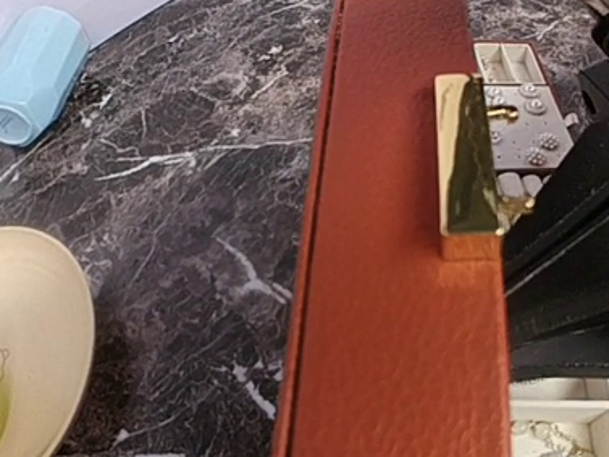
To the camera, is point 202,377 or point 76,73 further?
point 76,73

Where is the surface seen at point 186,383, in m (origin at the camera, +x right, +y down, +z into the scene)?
(-0.069, 0.088, 0.306)

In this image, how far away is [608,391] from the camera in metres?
0.239

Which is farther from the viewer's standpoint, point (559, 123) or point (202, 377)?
point (559, 123)

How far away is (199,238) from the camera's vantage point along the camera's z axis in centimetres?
36.7

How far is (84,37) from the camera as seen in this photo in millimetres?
470

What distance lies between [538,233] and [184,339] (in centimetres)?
24.4

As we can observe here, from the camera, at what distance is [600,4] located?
7.2cm

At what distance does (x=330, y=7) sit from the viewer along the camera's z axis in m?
0.523

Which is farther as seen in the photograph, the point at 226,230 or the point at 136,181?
the point at 136,181

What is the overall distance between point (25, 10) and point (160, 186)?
25.8cm

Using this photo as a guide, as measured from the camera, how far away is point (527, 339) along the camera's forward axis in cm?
13.6

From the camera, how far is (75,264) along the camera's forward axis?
0.329 meters

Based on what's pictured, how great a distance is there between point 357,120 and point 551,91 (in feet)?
1.297

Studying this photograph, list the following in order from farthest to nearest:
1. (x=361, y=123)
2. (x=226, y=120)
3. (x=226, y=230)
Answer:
1. (x=226, y=120)
2. (x=226, y=230)
3. (x=361, y=123)

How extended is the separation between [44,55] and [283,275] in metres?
0.284

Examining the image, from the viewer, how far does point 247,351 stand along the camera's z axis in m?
0.314

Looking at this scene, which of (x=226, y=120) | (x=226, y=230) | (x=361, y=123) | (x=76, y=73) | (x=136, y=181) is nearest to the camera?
(x=361, y=123)

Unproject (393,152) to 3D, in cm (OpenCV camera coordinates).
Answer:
(1.4, -1.2, 8.6)

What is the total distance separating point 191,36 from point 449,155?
0.491 metres

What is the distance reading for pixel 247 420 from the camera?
0.947 ft

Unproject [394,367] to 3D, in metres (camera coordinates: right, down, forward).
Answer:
(0.011, 0.017, 0.065)

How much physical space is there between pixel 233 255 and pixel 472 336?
297 millimetres
